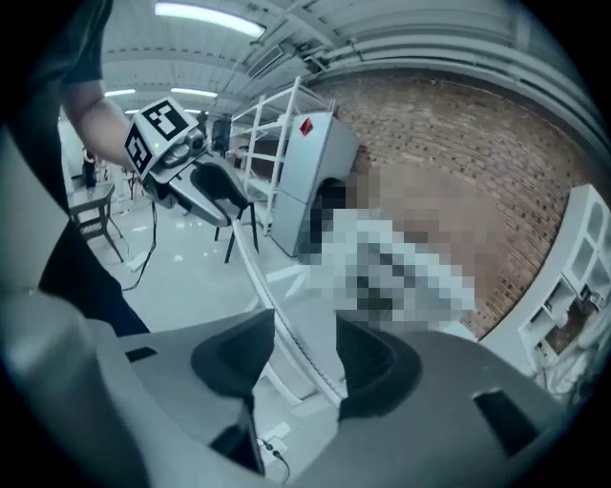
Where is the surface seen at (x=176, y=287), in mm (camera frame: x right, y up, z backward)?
(-997, -352, -873)

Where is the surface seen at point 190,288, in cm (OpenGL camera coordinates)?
(-88.6, -35.9, -92.1)

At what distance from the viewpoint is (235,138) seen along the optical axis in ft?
10.314

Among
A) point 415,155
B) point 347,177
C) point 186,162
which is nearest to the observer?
point 186,162

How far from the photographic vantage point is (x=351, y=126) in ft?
4.511

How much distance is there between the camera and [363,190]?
4.785 feet

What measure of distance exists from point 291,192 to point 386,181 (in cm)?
95.9

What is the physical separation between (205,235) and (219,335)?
1.852 metres

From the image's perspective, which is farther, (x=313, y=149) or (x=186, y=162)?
(x=313, y=149)

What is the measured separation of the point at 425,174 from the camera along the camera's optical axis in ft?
3.170

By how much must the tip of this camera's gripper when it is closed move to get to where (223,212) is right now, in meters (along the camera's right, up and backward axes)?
(-0.107, 0.096, -0.080)

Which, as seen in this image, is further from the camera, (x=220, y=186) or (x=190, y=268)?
(x=190, y=268)

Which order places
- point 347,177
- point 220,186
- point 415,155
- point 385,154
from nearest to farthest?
point 220,186, point 415,155, point 385,154, point 347,177

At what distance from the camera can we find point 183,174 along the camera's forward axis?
15.0 cm

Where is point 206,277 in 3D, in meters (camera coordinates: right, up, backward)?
(-0.820, -0.299, -1.057)

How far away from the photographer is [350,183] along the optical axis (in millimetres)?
1554

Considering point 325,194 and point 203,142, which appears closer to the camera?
point 203,142

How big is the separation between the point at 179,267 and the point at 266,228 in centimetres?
110.2

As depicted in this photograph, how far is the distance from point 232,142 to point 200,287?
4079 mm

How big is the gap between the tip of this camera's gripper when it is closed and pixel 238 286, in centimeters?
116.9

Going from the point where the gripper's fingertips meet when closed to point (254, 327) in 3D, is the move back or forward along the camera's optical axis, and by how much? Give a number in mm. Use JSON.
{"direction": "back", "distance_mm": 34}

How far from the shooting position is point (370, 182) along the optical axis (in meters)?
1.372

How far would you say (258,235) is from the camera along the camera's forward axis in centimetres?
186.3

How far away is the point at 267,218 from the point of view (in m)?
1.807

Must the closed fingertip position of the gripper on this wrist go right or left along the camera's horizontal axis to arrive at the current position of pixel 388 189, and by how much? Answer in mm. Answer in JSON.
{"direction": "right", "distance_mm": 833}

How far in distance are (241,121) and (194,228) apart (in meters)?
3.101

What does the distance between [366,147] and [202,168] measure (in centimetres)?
168.2
